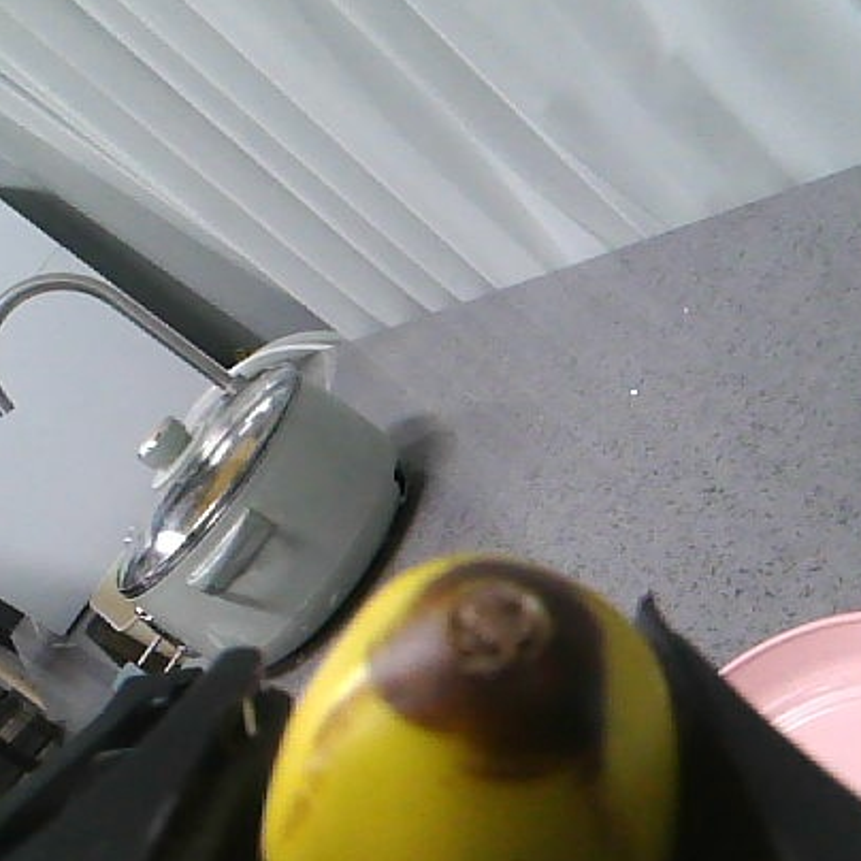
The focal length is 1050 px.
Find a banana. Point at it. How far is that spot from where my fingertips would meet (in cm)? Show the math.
Where the fingertips would meet: at (461, 721), depth ≈ 11.7 cm
Banana: at (472, 798), depth ≈ 7.2 cm
Forward = object depth - fingertip depth = 7.2 - 11.7 = -4.5 cm
Right of the fingertips ≈ 0.0 cm
Down from the fingertips ≈ -0.7 cm
Distance = sqrt(forward^2 + right^2 + down^2) = sqrt((-4.5)^2 + 0.0^2 + (-0.7)^2) = 4.6 cm
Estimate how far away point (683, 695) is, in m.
0.092
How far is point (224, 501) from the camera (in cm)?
80.9
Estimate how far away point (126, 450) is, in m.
1.688
